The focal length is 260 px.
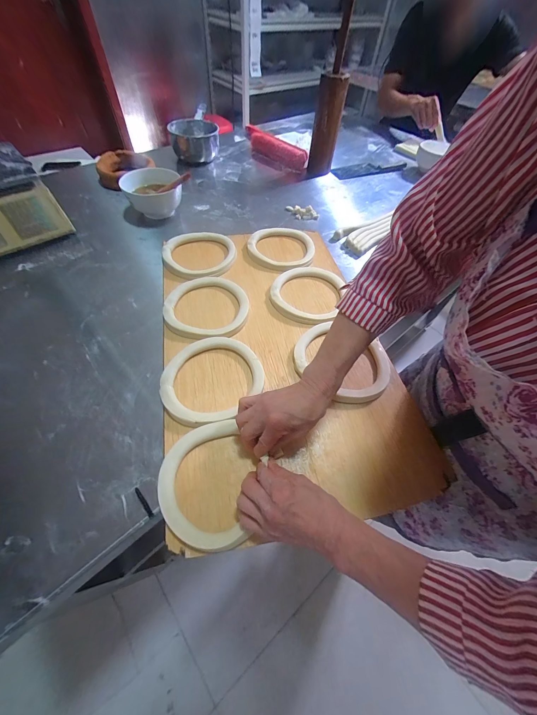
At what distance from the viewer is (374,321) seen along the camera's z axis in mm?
333

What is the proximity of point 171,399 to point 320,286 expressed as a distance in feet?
1.298

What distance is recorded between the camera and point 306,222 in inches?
29.82

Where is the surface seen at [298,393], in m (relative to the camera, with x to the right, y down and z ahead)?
(0.039, 0.047, 0.347)

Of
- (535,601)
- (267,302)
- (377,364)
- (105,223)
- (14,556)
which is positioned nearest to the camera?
(535,601)

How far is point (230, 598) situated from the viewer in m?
0.893

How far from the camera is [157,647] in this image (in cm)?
85.3

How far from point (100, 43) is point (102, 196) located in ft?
6.555

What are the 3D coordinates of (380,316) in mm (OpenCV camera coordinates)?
(140, -52, 330)

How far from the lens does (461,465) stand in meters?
0.364

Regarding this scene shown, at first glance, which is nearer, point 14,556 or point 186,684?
point 14,556

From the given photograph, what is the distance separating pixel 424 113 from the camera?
111.0 centimetres

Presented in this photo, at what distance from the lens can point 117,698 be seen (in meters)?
0.777

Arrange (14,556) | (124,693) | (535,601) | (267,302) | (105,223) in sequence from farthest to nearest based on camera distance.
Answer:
(124,693)
(105,223)
(267,302)
(14,556)
(535,601)

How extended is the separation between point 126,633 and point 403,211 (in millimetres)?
1350

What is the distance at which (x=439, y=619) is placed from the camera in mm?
212

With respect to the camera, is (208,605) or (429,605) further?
(208,605)

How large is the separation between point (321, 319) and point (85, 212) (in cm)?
69.4

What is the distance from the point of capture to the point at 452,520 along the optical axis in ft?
1.398

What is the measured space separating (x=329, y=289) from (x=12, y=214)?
73.1 centimetres

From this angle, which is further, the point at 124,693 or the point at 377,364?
the point at 124,693

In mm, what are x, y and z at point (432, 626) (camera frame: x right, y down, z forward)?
(133, 218, 214)

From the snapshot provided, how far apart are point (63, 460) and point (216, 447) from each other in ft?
0.698
